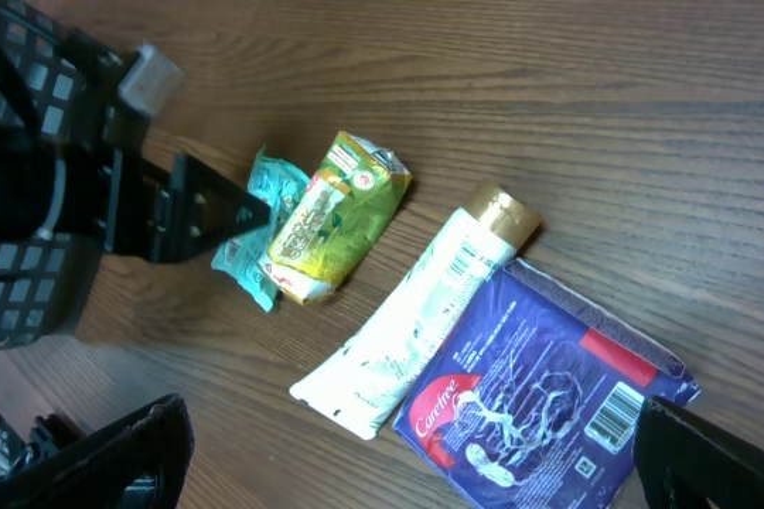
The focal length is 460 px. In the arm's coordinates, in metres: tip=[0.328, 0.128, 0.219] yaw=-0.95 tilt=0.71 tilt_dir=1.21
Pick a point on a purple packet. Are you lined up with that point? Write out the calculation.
Purple packet: pixel (535, 383)
Going straight down, the gripper lands at: (547, 360)
Gap right in the picture ≈ -0.007 m
Gap up in the picture ≈ -0.013 m
Picture right, in the arm's axes = (cos(yaw), sin(yaw)) = (cos(-0.95), sin(-0.95)) = (0.582, -0.813)
Picture up, in the arm's axes = (-sin(yaw), cos(yaw)) = (0.813, 0.582)
Move = gap right * picture right + gap up * picture up = -0.007 * (0.582, -0.813) + (-0.013) * (0.813, 0.582) = (-0.015, -0.002) m
Target = tip + move = (0.328, 0.128) + (-0.015, -0.002) = (0.313, 0.126) m
Length of the move = sqrt((-0.015)^2 + (-0.002)^2) = 0.015 m
Lined up (within 0.02 m)? 0.015 < 0.02, so yes
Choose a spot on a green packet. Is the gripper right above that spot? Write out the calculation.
Green packet: pixel (278, 183)
Going straight down, the gripper lands at: (547, 360)
Gap right in the picture ≈ -0.227 m
Gap up in the picture ≈ 0.138 m
Picture right, in the arm's axes = (cos(yaw), sin(yaw)) = (cos(-0.95), sin(-0.95)) = (0.582, -0.813)
Picture up, in the arm's axes = (-sin(yaw), cos(yaw)) = (0.813, 0.582)
Move = gap right * picture right + gap up * picture up = -0.227 * (0.582, -0.813) + 0.138 * (0.813, 0.582) = (-0.020, 0.265) m
Target = tip + move = (0.328, 0.128) + (-0.020, 0.265) = (0.308, 0.393) m
Length of the move = sqrt((-0.020)^2 + 0.265^2) = 0.266 m
Lined up (within 0.02 m)? 0.266 >= 0.02, so no
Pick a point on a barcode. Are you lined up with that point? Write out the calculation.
Barcode: pixel (610, 426)
Going straight down, the gripper lands at: (547, 360)
Gap right in the picture ≈ 0.030 m
Gap up in the picture ≈ -0.031 m
Picture right, in the arm's axes = (cos(yaw), sin(yaw)) = (cos(-0.95), sin(-0.95)) = (0.582, -0.813)
Picture up, in the arm's axes = (-sin(yaw), cos(yaw)) = (0.813, 0.582)
Move = gap right * picture right + gap up * picture up = 0.030 * (0.582, -0.813) + (-0.031) * (0.813, 0.582) = (-0.008, -0.042) m
Target = tip + move = (0.328, 0.128) + (-0.008, -0.042) = (0.320, 0.086) m
Length of the move = sqrt((-0.008)^2 + (-0.042)^2) = 0.043 m
Lined up (within 0.02 m)? 0.043 >= 0.02, so no
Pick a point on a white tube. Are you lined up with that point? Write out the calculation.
White tube: pixel (352, 389)
Going straight down, the gripper lands at: (547, 360)
Gap right in the picture ≈ -0.135 m
Gap up in the picture ≈ -0.027 m
Picture right, in the arm's axes = (cos(yaw), sin(yaw)) = (cos(-0.95), sin(-0.95)) = (0.582, -0.813)
Picture up, in the arm's axes = (-sin(yaw), cos(yaw)) = (0.813, 0.582)
Move = gap right * picture right + gap up * picture up = -0.135 * (0.582, -0.813) + (-0.027) * (0.813, 0.582) = (-0.101, 0.094) m
Target = tip + move = (0.328, 0.128) + (-0.101, 0.094) = (0.227, 0.222) m
Length of the move = sqrt((-0.101)^2 + 0.094^2) = 0.138 m
Lined up (within 0.02 m)? 0.138 >= 0.02, so no
